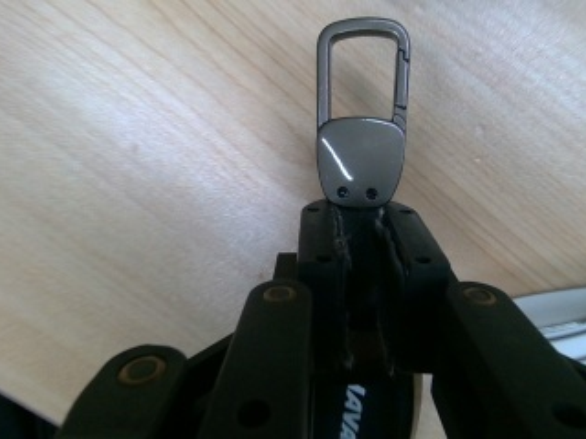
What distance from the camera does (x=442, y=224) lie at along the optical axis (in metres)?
0.12

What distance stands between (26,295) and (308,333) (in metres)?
0.12

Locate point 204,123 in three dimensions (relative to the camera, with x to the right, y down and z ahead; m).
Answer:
(-0.026, -0.029, 0.120)

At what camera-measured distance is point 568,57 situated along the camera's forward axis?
4.15 inches

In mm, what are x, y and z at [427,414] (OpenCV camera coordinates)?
(46, 67, 134)

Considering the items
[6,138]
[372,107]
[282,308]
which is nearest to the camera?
[282,308]

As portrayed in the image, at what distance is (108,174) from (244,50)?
0.06m

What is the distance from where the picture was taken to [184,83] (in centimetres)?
11.8

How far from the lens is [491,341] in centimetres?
5.9

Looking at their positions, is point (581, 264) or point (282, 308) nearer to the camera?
point (282, 308)

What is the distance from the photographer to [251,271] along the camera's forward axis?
13.0cm

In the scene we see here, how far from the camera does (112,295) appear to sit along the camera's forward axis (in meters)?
0.14

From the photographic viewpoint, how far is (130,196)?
0.13 metres

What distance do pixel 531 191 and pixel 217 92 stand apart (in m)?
0.10

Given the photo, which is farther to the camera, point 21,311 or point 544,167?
point 21,311

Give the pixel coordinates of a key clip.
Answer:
(361, 117)

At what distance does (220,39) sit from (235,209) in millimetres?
49

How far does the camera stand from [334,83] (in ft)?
0.37
